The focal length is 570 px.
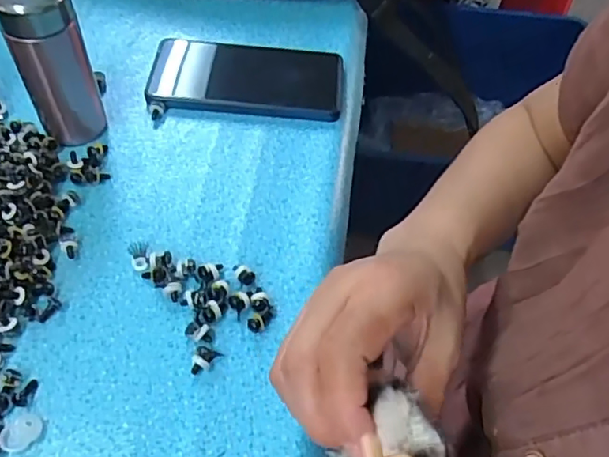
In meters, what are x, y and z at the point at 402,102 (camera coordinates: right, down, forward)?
(0.268, -0.347, 1.584)

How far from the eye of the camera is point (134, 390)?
352mm

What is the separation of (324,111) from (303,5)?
0.553 ft

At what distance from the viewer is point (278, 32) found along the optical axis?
555 mm

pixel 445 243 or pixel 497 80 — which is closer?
pixel 445 243

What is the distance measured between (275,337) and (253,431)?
62 mm

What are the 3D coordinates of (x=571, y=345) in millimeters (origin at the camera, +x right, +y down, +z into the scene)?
(126, 55, 276)

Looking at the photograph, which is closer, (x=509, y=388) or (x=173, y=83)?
(x=509, y=388)

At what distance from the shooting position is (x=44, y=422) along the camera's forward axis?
1.102 ft

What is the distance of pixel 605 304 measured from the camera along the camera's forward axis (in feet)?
0.872

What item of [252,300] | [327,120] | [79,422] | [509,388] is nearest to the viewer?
[509,388]

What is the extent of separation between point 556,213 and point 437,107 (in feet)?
4.409

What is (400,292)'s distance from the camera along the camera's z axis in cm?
24.2

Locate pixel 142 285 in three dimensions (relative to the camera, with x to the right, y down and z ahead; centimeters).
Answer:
(-11.2, 3.9, 39.3)

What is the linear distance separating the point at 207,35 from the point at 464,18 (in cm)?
108.1

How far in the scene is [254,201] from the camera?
1.443 feet

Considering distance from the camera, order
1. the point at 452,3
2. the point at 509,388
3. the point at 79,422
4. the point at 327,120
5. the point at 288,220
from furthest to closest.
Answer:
the point at 452,3 → the point at 327,120 → the point at 288,220 → the point at 79,422 → the point at 509,388

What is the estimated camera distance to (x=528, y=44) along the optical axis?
1.425 meters

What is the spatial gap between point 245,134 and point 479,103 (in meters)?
1.155

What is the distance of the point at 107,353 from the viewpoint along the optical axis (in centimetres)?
36.4

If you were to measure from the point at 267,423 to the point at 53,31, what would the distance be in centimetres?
28.9

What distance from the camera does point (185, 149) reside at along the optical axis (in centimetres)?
46.5

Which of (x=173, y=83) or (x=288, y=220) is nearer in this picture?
(x=288, y=220)
